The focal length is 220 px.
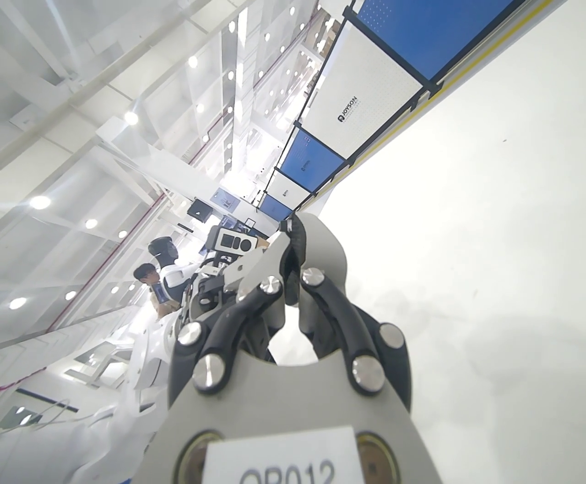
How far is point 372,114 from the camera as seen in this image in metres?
2.365

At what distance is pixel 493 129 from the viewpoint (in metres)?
0.248

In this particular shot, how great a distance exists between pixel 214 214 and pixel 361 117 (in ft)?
13.728

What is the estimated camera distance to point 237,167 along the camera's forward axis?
25.448ft

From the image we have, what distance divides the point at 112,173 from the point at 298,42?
7.465 metres

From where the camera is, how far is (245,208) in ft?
17.457

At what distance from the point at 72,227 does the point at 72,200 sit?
0.839 m

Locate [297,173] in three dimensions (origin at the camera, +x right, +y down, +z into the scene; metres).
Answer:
(0.036, -1.019, 3.732)

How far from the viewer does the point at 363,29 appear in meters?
1.791

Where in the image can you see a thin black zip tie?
(286,224)

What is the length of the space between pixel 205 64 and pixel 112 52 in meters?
2.098

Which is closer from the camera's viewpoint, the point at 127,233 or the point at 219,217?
the point at 219,217

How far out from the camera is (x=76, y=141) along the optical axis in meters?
4.337

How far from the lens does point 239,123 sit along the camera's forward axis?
7.463 m

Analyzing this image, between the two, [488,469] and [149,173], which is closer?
[488,469]

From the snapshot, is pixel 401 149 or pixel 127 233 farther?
pixel 127 233

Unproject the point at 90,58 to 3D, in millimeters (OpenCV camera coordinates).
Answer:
(-4298, -3569, 4218)

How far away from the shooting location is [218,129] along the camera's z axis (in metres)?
7.489
